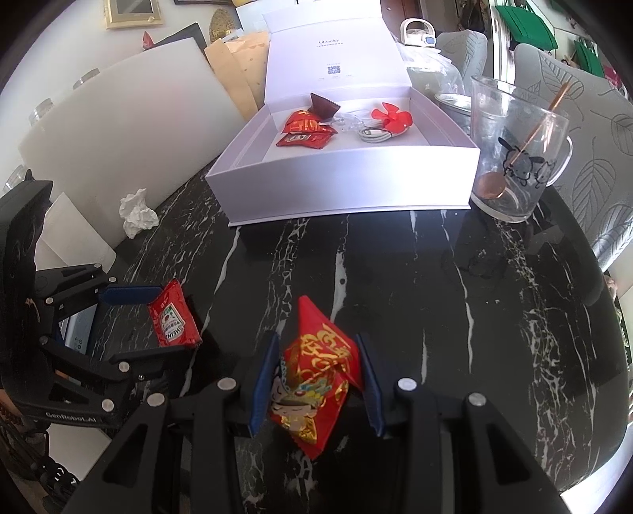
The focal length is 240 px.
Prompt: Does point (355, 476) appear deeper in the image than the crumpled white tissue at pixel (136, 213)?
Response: nope

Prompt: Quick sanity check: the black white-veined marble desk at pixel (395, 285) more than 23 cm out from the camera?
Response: nope

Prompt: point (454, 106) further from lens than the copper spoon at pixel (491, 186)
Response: yep

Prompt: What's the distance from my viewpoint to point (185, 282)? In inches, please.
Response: It's roughly 7.8 in from the lens.

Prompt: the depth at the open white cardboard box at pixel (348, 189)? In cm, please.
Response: It's about 18.2 cm away.

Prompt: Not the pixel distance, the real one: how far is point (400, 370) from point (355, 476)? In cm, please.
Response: Just about 6.5 cm.

